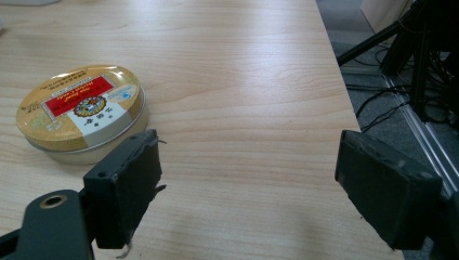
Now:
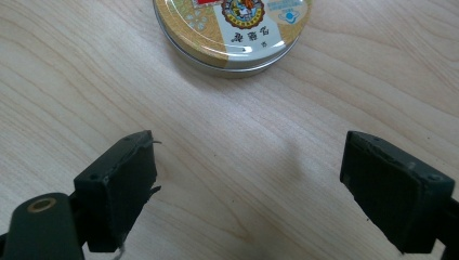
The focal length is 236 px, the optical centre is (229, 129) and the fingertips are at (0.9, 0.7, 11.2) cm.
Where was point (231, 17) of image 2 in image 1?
[81, 113]
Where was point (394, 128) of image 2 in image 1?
[260, 128]
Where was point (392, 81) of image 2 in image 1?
[240, 103]
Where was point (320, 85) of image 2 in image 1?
[186, 129]
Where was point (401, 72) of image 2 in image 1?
[242, 96]
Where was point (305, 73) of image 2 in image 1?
[171, 128]
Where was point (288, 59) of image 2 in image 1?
[153, 126]
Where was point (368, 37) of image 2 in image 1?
[208, 90]
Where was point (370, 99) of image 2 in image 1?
[230, 120]
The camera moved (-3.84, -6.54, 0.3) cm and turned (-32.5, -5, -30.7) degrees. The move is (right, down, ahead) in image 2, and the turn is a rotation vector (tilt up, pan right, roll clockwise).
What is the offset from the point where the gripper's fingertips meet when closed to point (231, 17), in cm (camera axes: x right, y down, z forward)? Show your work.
Match in image 1: (81, 113)
Lens distortion: small
Corrected for the turn = (81, 113) rotated by (32.5, 5, 30.7) degrees = (141, -134)
Parallax in y = -134 − 17 = -151 px
Pixels from centre = -134 − 129 = -263 px
Depth = (focal length × move down − pixels from centre × move ahead) ÷ parallax = (236 × (-6.54) − (-263) × 0.3) ÷ (-151) = (-1543.44 − (-78.9)) ÷ (-151) = -1464.54 ÷ (-151) = 9.7 cm
Right of the camera = (x − centre x) × depth ÷ focal length = (231 − 229) × 9.7 ÷ 236 = 0.1 cm
Down from the camera = (y − centre y) × depth ÷ focal length = (17 − 129) × 9.7 ÷ 236 = -4.6 cm
From the fingertips = (right, down, depth) − fingertips = (0.1, -4.6, 9.7) − (0.9, 0.7, 11.2) = (-0.8, -5.3, -1.5) cm
If I closed now, would that point be between the fingertips? no
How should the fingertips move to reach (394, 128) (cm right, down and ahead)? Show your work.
Match in image 1: (260, 128)
Lens distortion: small
Corrected for the turn = (260, 128) rotated by (32.5, 5, 30.7) degrees = (323, 11)
Parallax in y = 11 − 128 = -117 px
Pixels from centre = 11 − 129 = -118 px
Depth = (focal length × move down − pixels from centre × move ahead) ÷ parallax = (236 × (-6.54) − (-118) × 0.3) ÷ (-117) = (-1543.44 − (-35.4)) ÷ (-117) = -1508.04 ÷ (-117) = 12.9 cm
Right of the camera ≈ 9.2 cm
Down from the camera ≈ -0.1 cm
From the fingertips = (right, down, depth) − fingertips = (9.2, -0.1, 12.9) − (0.9, 0.7, 11.2) = (8.3, -0.8, 1.7) cm
If I closed now, would that point be between the fingertips? no
